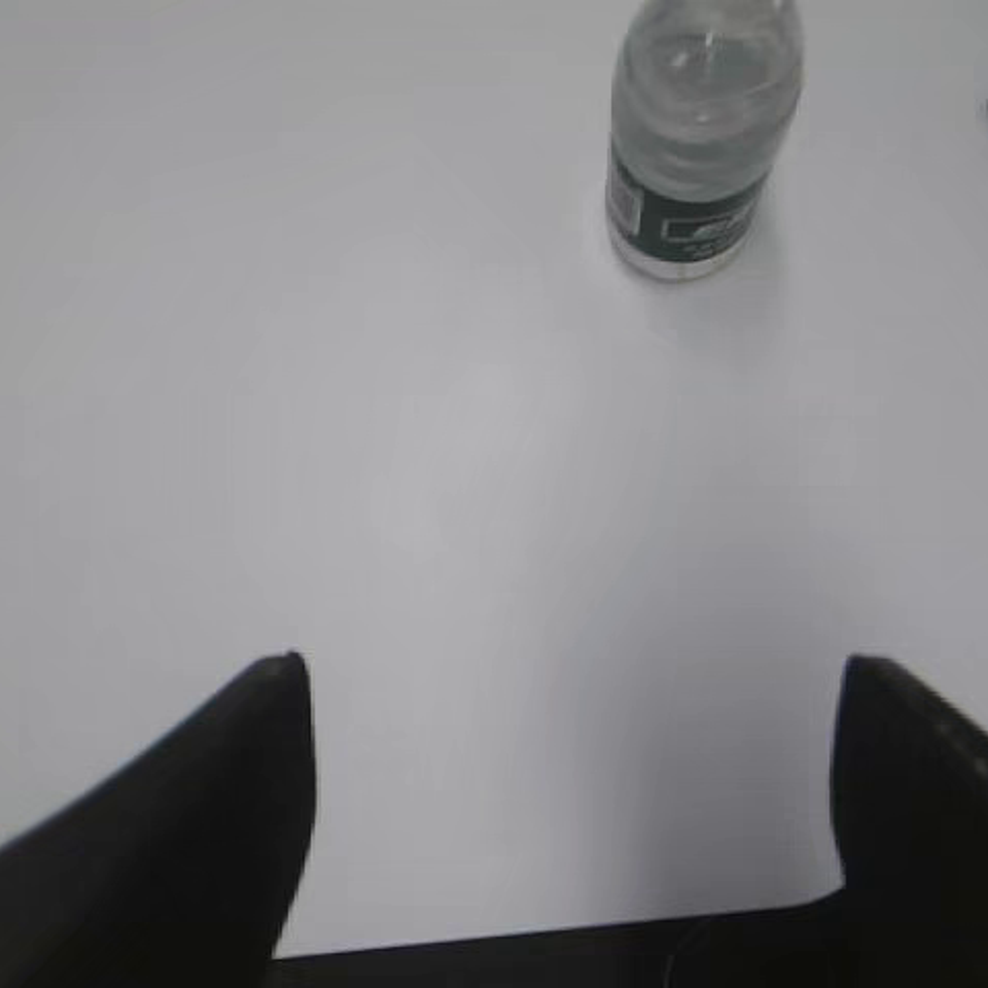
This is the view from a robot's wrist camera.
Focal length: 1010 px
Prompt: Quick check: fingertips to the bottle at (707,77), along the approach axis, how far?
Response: 21.0 cm

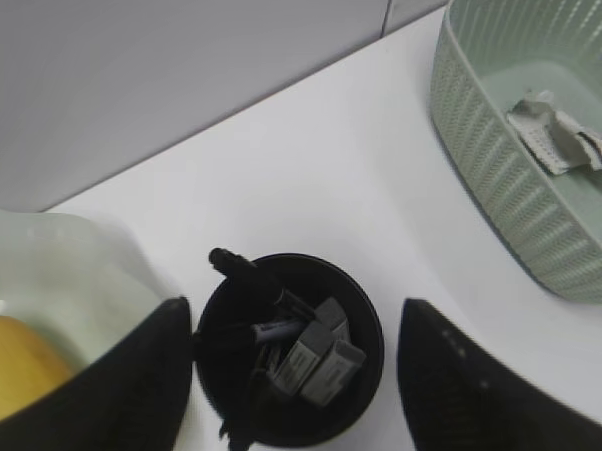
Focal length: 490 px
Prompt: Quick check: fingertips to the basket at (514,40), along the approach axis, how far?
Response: 29.4 cm

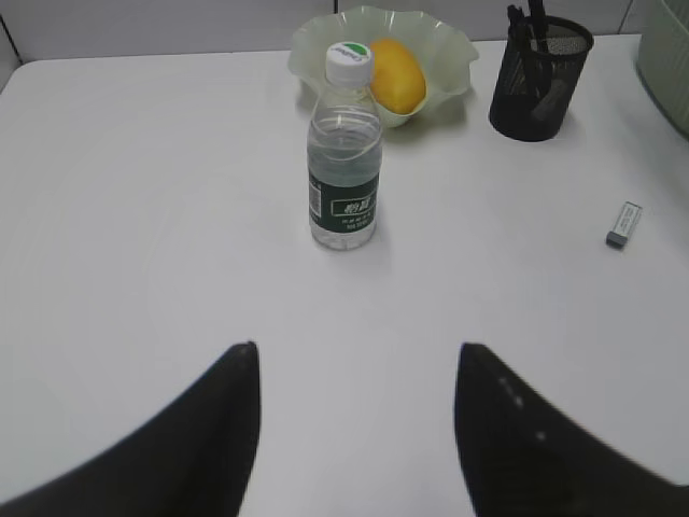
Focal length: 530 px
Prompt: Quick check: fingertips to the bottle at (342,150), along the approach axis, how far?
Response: 28.3 cm

